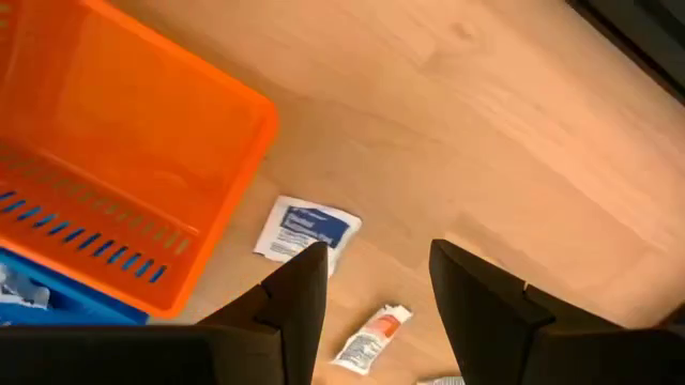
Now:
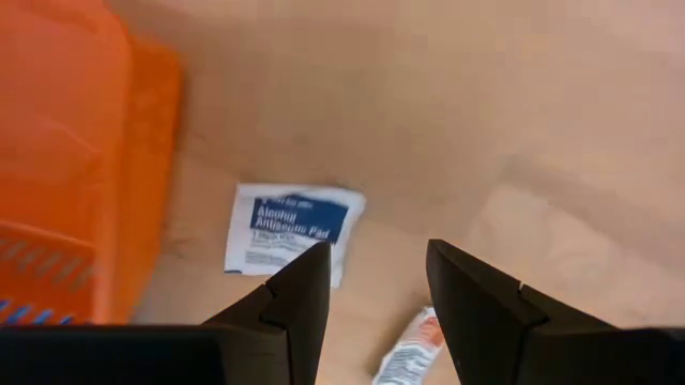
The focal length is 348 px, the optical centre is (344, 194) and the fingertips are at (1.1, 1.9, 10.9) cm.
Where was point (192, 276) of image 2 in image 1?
[229, 252]
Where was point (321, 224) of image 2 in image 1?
[328, 233]
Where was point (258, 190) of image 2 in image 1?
[292, 202]
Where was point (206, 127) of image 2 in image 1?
[270, 154]
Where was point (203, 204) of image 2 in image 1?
[253, 203]
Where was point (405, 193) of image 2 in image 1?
[387, 224]
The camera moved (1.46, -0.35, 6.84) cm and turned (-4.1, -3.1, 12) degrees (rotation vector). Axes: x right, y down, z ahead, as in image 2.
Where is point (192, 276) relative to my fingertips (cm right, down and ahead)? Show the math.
Same point in image 1: (229, 252)
Lens distortion: small
Corrected for the turn = (229, 252) rotated by (4.1, 3.1, -12) degrees = (262, 246)
Disparity in x = 262 - 192 = 70 px
Pixels from centre = 262 - 344 = -82 px
Depth = (focal length * move right - pixels from centre * move ahead) / disparity = (348 * 1.46 - (-82) * 6.84) / 70 = (508.08 - (-560.88)) / 70 = 1068.96 / 70 = 15.3 cm
Right of the camera = (x - centre x) * depth / focal length = (192 - 344) * 15.3 / 348 = -6.7 cm
Down from the camera = (y - centre y) * depth / focal length = (276 - 194) * 15.3 / 348 = 3.6 cm
Offset = (right, down, depth) - fingertips = (-6.7, 3.6, 15.3) - (1.1, 1.9, 10.9) = (-7.8, 1.7, 4.4) cm
Would the fingertips close on that exact spot? no
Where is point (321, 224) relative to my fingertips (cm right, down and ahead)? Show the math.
Same point in image 1: (328, 233)
Lens distortion: small
Corrected for the turn = (328, 233) rotated by (4.1, 3.1, -12) degrees = (353, 209)
Disparity in x = 353 - 321 = 32 px
Pixels from centre = 353 - 344 = 9 px
Depth = (focal length * move right - pixels from centre * move ahead) / disparity = (348 * 1.46 - 9 * 6.84) / 32 = (508.08 - 61.56) / 32 = 446.52 / 32 = 14.0 cm
Right of the camera = (x - centre x) * depth / focal length = (321 - 344) * 14.0 / 348 = -0.9 cm
Down from the camera = (y - centre y) * depth / focal length = (224 - 194) * 14.0 / 348 = 1.2 cm
Offset = (right, down, depth) - fingertips = (-0.9, 1.2, 14.0) - (1.1, 1.9, 10.9) = (-2.0, -0.7, 3.1) cm
Would the fingertips close on that exact spot? no
